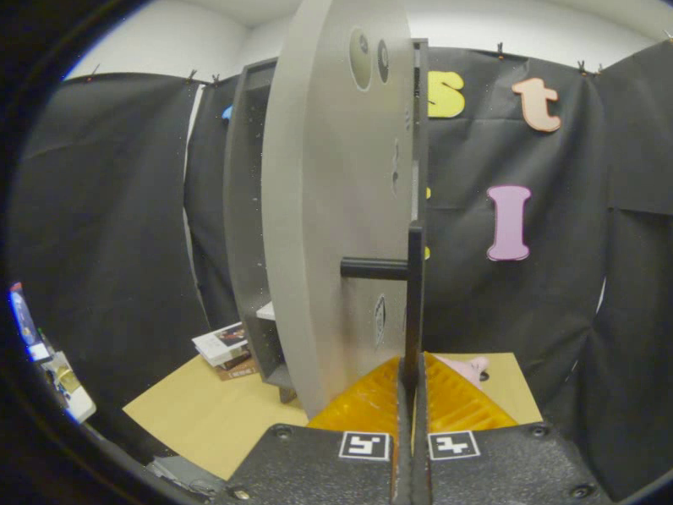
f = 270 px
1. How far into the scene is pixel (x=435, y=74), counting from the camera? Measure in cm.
77.0
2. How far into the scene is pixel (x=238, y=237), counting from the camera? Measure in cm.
57.3
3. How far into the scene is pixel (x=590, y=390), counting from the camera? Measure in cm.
57.9
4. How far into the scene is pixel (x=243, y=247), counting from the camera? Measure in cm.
58.6
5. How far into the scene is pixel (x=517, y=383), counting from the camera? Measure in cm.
60.2
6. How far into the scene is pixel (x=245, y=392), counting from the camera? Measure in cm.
70.0
